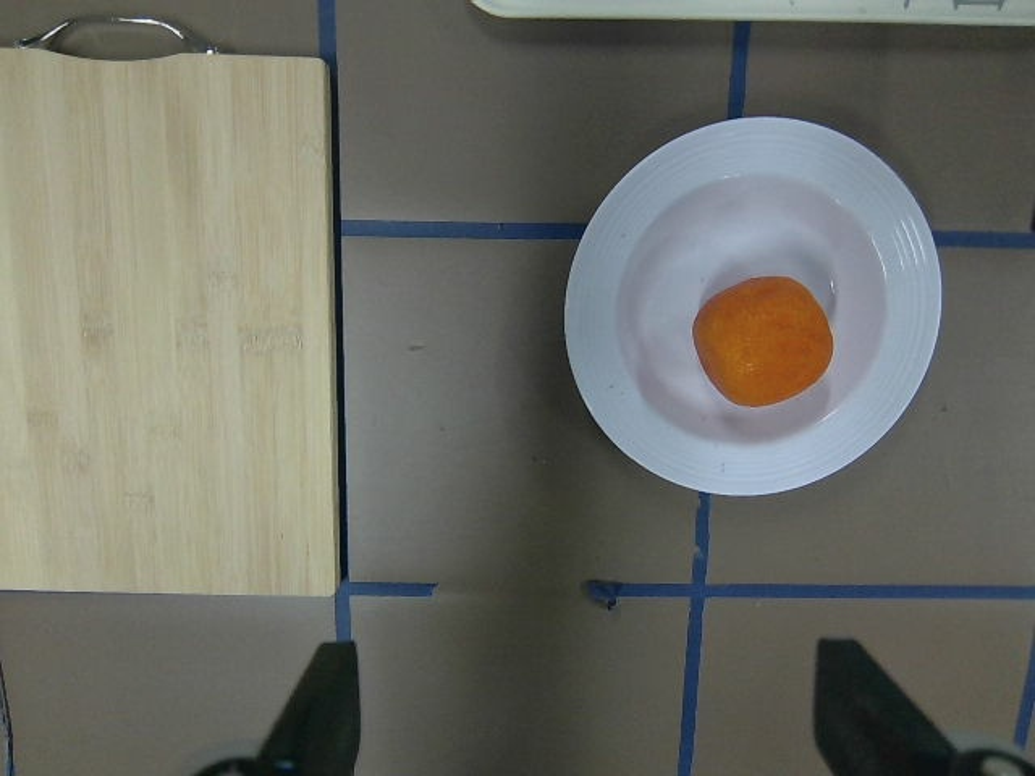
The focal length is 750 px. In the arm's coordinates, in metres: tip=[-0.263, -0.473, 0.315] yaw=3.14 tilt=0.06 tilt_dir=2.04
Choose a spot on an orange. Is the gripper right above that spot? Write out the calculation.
Orange: at (764, 340)
Going straight down, the gripper lands at: (531, 397)
Error right in the picture ~ 0.126 m
Error up in the picture ~ 0.040 m
Picture right, in the arm's axes = (cos(yaw), sin(yaw)) = (cos(3.14), sin(3.14)) = (-1.000, 0.002)
Picture up, in the arm's axes = (-sin(yaw), cos(yaw)) = (-0.002, -1.000)
Move = error right * picture right + error up * picture up = 0.126 * (-1.000, 0.002) + 0.040 * (-0.002, -1.000) = (-0.126, -0.040) m
New position = tip + move = (-0.263, -0.473) + (-0.126, -0.040) = (-0.389, -0.513) m
Length of the move = sqrt((-0.126)**2 + (-0.040)**2) = 0.132 m
Lined up (within 0.02 m)? 0.132 >= 0.02, so no
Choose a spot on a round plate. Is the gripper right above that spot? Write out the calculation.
Round plate: at (746, 198)
Going straight down, the gripper lands at: (531, 397)
Error right in the picture ~ 0.129 m
Error up in the picture ~ 0.120 m
Picture right, in the arm's axes = (cos(yaw), sin(yaw)) = (cos(3.14), sin(3.14)) = (-1.000, 0.002)
Picture up, in the arm's axes = (-sin(yaw), cos(yaw)) = (-0.002, -1.000)
Move = error right * picture right + error up * picture up = 0.129 * (-1.000, 0.002) + 0.120 * (-0.002, -1.000) = (-0.129, -0.120) m
New position = tip + move = (-0.263, -0.473) + (-0.129, -0.120) = (-0.392, -0.593) m
Length of the move = sqrt((-0.129)**2 + (-0.120)**2) = 0.176 m
Lined up (within 0.02 m)? 0.176 >= 0.02, so no
